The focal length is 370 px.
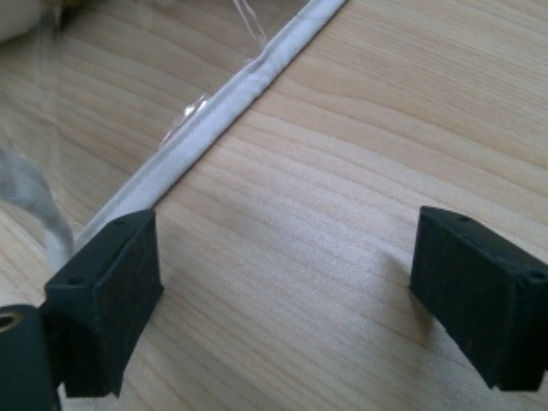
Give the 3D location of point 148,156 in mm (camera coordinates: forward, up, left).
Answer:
(126, 17, 43)

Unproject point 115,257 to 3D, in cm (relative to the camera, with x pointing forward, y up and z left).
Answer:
(6.5, -0.9, 2.8)

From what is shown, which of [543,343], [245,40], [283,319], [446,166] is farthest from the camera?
[245,40]

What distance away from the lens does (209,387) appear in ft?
0.301

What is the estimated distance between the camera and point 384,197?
0.121 metres

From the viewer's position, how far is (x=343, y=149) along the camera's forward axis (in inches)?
5.10

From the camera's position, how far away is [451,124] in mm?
137

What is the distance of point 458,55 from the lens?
0.508 feet

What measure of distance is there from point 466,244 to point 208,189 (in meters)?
0.076

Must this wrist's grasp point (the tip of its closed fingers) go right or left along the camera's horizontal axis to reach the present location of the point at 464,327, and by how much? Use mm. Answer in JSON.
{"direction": "right", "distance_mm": 34}

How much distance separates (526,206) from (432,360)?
6.1 centimetres

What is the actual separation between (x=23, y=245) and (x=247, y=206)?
6.9 centimetres

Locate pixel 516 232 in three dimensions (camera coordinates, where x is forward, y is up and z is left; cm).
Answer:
(11.6, -0.8, -7.4)

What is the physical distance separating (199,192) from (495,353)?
0.087 m

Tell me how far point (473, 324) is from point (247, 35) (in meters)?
0.138

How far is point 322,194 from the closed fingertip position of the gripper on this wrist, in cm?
1.8

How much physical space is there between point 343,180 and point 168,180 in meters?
0.057

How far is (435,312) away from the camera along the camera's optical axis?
8.4 centimetres

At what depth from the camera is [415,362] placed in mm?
97

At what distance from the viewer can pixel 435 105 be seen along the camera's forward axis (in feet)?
0.464

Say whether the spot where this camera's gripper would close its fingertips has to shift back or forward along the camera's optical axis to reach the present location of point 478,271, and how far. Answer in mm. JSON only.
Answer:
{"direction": "back", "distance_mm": 42}

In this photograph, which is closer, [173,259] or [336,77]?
[173,259]

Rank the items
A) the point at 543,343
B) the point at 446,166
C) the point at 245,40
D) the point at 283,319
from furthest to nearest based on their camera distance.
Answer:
the point at 245,40 → the point at 446,166 → the point at 283,319 → the point at 543,343

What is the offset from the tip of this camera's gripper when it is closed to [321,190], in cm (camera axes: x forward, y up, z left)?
(0.8, 1.1, -1.2)

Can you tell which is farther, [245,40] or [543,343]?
[245,40]

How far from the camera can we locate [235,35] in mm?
158

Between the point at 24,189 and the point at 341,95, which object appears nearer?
the point at 24,189
